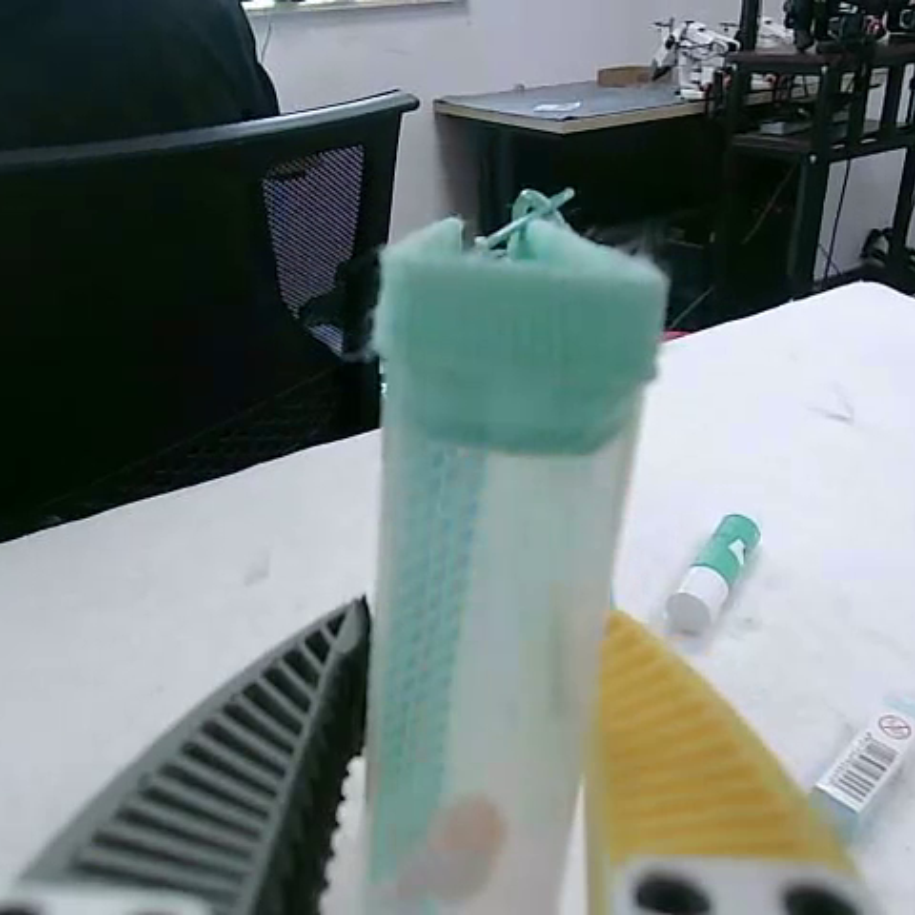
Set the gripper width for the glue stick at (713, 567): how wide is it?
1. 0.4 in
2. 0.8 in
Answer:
2
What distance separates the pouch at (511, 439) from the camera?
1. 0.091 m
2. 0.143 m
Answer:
1
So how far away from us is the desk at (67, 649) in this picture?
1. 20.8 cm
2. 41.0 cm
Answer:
2
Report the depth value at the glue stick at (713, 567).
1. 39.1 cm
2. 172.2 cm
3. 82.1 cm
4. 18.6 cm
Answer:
1
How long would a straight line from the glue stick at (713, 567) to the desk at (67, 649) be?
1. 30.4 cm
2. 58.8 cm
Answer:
1
